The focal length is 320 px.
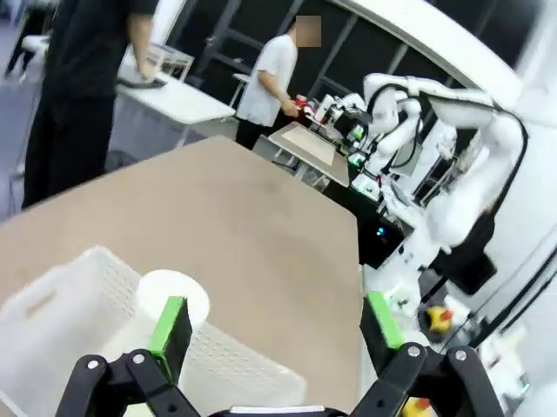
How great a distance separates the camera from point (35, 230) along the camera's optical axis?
0.35 m

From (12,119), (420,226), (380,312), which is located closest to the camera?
(380,312)

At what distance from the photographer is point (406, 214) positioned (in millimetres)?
2041

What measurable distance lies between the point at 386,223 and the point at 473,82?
2806mm

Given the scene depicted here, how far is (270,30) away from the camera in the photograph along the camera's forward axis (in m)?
4.22

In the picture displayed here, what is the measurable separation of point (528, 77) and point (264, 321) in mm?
5298

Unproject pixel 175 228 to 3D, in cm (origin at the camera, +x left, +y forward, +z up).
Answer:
(18.4, 54.9, -2.4)

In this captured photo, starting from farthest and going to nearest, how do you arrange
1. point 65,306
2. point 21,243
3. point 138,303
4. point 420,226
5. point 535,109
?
point 535,109 → point 420,226 → point 21,243 → point 65,306 → point 138,303

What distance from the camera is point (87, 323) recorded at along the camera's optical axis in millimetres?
306

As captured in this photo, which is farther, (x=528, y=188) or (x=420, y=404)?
(x=528, y=188)

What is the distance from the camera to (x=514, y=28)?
128.39 inches

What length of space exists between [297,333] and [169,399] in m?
0.44

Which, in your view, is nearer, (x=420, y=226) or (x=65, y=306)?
(x=65, y=306)

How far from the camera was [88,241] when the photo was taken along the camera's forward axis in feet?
1.33

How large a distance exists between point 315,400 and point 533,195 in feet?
11.91

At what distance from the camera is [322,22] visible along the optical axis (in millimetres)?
3969

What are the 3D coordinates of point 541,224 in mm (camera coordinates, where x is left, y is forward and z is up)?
(-2671, 2369, -102)

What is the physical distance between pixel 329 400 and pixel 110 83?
105.4 centimetres

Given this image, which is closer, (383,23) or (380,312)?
(380,312)

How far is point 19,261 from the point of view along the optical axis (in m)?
0.30

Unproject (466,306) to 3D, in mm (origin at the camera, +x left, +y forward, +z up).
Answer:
(-2047, 2868, -990)

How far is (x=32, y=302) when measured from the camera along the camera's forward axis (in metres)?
0.23

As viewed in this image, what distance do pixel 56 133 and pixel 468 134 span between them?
16.901 ft
